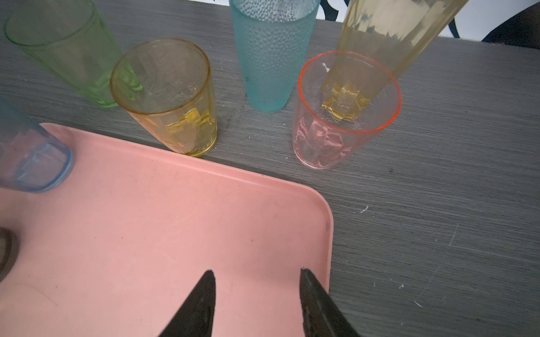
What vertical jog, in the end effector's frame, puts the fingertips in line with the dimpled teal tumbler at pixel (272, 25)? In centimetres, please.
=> up: 11.7 centimetres
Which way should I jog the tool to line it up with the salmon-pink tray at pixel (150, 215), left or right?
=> left
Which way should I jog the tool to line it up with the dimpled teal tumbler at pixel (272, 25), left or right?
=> right
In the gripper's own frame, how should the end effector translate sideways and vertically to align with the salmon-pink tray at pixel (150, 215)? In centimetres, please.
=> left: 11.4 centimetres, down: 4.5 centimetres
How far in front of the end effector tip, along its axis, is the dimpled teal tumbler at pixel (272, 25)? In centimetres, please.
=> 12.4 centimetres
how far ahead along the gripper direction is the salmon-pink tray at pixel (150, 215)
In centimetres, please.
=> 10.0 centimetres
